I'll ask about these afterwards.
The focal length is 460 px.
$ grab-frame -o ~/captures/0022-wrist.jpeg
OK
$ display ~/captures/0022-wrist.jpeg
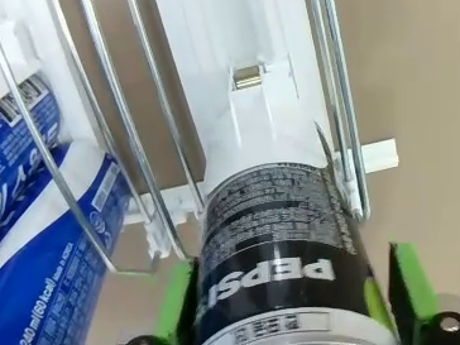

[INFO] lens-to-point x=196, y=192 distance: 24.7cm
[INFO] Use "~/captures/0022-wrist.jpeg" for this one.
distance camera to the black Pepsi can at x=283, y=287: 10.7cm
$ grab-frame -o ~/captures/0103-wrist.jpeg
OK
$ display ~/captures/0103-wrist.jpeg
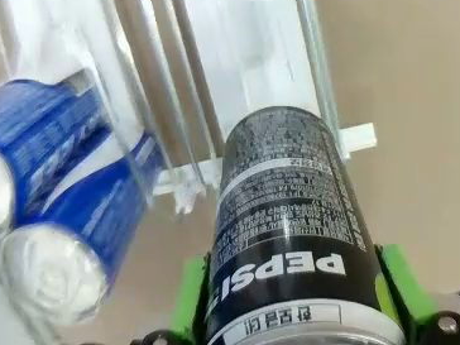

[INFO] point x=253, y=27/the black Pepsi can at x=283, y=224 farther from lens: point x=253, y=27
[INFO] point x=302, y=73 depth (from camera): 27.4cm
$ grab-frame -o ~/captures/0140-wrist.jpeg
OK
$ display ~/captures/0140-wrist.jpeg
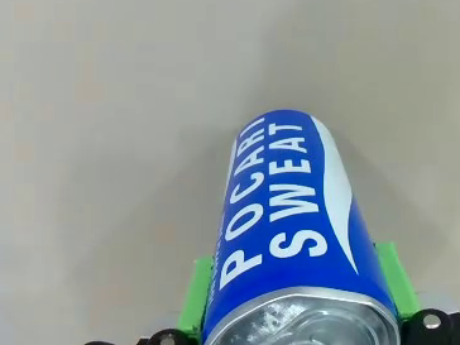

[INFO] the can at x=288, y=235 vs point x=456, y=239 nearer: the can at x=288, y=235
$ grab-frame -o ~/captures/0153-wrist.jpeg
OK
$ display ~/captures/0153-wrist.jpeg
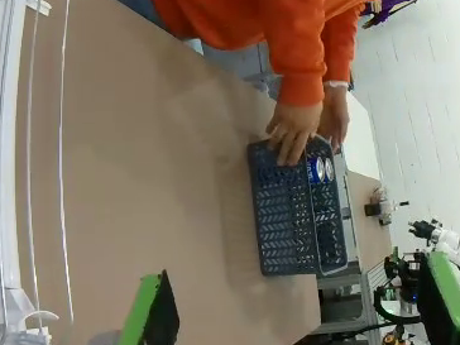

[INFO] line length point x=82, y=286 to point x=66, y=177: 12.2cm
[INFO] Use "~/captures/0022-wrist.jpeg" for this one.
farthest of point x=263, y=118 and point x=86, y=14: point x=86, y=14
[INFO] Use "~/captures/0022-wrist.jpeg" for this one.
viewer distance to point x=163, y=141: 23.3cm
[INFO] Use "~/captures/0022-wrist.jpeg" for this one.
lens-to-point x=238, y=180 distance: 15.1cm
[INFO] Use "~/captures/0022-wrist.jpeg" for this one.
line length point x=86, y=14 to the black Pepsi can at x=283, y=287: 16.0cm
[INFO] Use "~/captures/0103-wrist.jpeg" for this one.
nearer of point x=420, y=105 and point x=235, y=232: point x=235, y=232
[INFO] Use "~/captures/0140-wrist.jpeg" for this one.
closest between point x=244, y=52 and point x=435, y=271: point x=244, y=52
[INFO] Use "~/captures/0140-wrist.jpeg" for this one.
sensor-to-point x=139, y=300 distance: 28.7cm
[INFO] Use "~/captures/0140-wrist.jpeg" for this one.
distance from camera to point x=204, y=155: 24.5cm
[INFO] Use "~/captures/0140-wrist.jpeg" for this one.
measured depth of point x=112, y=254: 27.6cm
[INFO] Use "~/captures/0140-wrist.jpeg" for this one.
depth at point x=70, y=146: 25.2cm
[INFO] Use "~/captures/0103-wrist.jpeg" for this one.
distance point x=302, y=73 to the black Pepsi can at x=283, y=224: 16.9cm
